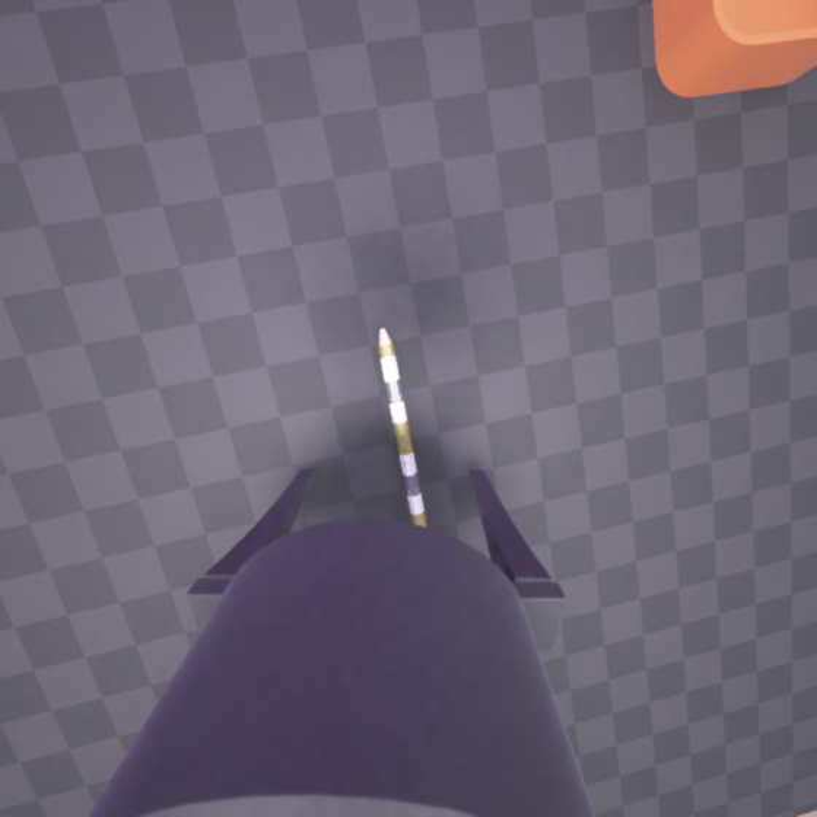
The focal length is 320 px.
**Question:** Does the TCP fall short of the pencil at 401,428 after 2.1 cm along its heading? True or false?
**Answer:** False.

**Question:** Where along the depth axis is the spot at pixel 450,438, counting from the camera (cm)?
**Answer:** Approximately 18.1 cm.

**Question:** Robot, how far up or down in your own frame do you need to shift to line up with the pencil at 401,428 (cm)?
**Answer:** Up by 2.1 cm.

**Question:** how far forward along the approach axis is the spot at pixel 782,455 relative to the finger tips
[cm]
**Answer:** Approximately 3.5 cm.

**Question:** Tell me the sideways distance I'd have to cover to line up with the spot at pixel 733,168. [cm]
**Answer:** Right by 18.3 cm.

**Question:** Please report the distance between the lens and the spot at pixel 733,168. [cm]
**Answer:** Approximately 17.4 cm.

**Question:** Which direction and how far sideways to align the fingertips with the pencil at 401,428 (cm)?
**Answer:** Right by 0.5 cm.

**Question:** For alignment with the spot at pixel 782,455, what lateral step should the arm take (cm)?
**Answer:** Right by 24.3 cm.

